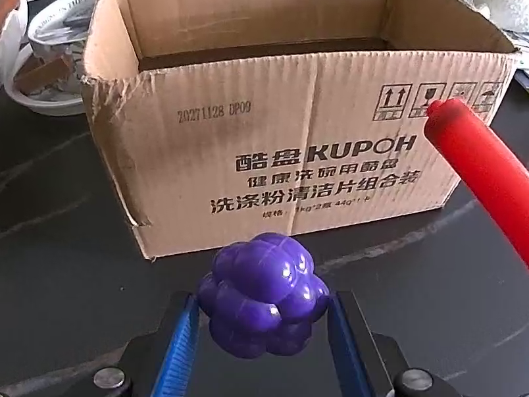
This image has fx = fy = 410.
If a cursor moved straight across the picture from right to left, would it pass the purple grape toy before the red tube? no
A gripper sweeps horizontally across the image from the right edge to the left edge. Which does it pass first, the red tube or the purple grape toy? the red tube
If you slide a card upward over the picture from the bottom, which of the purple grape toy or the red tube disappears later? the red tube
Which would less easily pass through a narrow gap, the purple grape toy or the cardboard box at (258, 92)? the cardboard box
